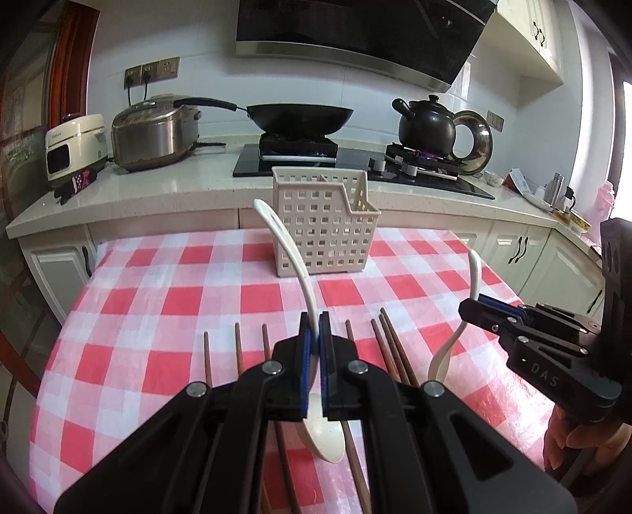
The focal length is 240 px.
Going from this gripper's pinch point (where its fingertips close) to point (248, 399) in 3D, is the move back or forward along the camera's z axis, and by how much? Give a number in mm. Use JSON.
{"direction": "back", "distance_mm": 70}

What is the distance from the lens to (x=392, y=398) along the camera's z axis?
0.06m

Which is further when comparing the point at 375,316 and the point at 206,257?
the point at 206,257

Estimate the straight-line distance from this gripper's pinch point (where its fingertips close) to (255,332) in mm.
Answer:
168

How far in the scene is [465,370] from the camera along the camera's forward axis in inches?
9.50

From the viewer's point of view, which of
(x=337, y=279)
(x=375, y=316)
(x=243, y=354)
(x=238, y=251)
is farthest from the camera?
(x=238, y=251)

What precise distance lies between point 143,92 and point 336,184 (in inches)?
38.73

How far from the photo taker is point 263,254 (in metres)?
0.41

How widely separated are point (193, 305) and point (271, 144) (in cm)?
46.6

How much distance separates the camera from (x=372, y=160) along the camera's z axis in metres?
0.56

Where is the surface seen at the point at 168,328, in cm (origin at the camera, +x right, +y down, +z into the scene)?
(-18.3, 8.5, 25.7)

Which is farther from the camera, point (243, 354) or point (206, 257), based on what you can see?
point (206, 257)

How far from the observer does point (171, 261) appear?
36.7 centimetres

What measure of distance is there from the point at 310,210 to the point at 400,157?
1.995 feet

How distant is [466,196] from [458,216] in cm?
7.5

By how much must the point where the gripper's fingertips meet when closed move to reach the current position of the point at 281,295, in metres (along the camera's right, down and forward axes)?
(-0.047, 0.013, 0.204)

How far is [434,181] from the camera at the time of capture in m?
0.63

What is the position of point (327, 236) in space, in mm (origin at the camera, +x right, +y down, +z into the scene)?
(17, -34, 339)

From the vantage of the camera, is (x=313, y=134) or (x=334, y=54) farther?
(x=334, y=54)

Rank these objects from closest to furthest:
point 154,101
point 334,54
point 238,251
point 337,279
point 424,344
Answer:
point 424,344
point 337,279
point 238,251
point 154,101
point 334,54

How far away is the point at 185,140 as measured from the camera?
0.58 metres

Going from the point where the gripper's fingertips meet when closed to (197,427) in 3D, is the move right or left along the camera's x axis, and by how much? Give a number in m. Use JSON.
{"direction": "left", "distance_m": 0.031}

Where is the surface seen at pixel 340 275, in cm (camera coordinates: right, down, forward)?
(4.0, 2.4, 38.4)

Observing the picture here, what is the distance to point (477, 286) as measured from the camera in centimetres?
16.0

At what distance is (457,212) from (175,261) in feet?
2.10

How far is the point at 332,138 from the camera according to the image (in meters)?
0.94

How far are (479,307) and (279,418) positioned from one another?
161 millimetres
